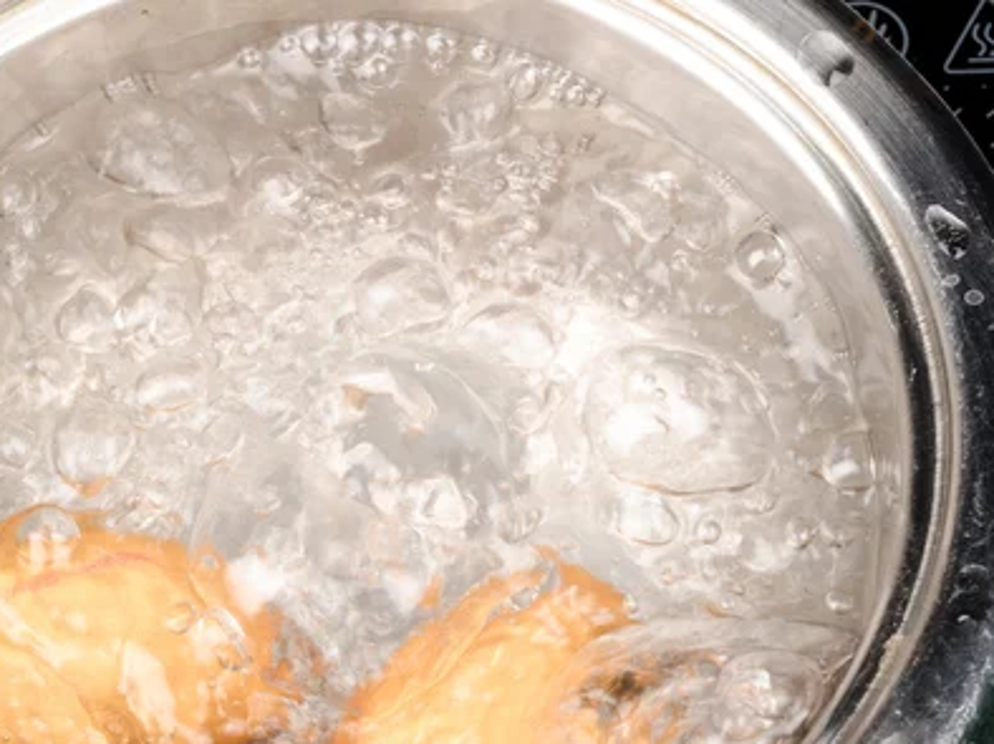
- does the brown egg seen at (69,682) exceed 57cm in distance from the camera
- no
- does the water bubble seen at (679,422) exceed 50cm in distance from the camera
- no
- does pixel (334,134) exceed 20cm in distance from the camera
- yes
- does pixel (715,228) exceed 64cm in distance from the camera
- no
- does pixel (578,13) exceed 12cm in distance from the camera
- yes
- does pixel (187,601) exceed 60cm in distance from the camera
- no
